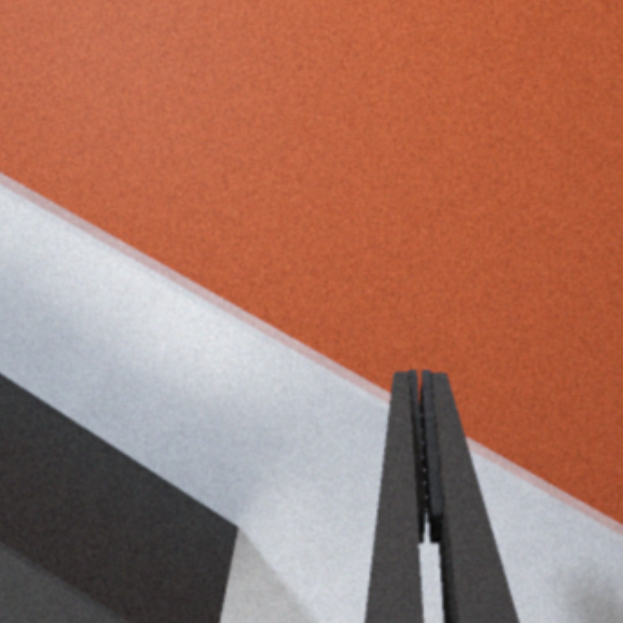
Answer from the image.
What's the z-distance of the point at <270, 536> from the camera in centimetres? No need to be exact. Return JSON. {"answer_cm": 22}
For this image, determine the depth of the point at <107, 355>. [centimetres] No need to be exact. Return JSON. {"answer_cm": 21}
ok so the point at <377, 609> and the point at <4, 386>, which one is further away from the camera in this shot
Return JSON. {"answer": "point at <4, 386>"}
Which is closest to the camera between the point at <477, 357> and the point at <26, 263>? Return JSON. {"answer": "point at <26, 263>"}
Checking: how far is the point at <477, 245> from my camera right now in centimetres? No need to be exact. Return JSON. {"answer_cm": 105}
